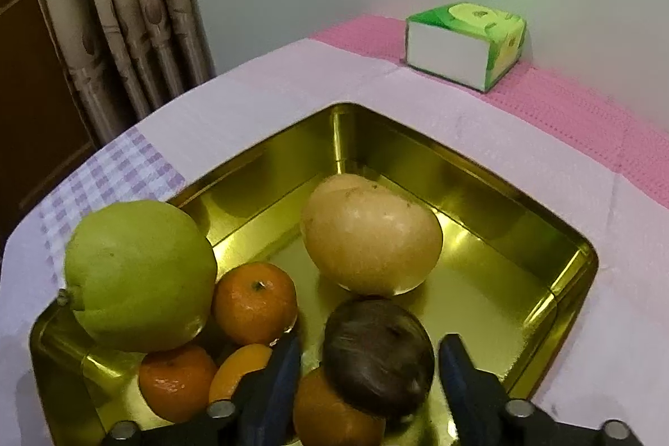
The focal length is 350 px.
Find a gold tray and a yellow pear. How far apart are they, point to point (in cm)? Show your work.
Gold tray: pixel (567, 277), depth ≈ 15.7 cm
Yellow pear: pixel (371, 241), depth ≈ 13.5 cm
Offset in the image plane ≈ 10.2 cm
Depth offset = 15.7 - 13.5 = 2.2 cm
Straight-line distance = √(offset in the image plane² + depth offset²) = √(10.2² + 2.2²) = 10.4 cm
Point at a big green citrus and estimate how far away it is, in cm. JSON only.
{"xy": [141, 274], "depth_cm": 10.4}
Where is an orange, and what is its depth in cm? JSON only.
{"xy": [334, 417], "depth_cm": 11.4}
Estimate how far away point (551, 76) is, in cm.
34.1
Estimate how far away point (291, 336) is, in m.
0.110
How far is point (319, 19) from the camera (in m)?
0.529
